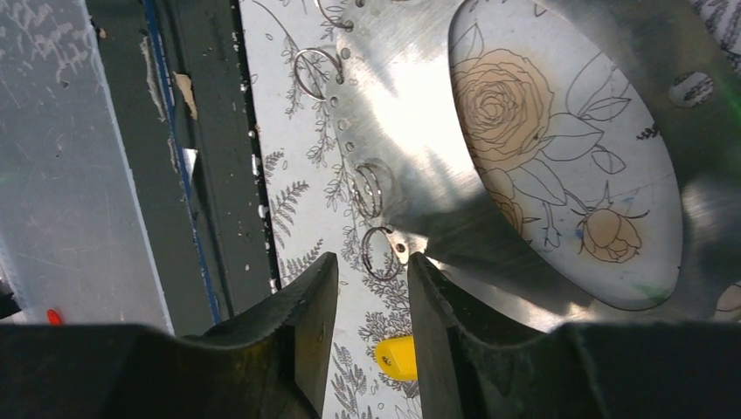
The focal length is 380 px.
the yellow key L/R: Right.
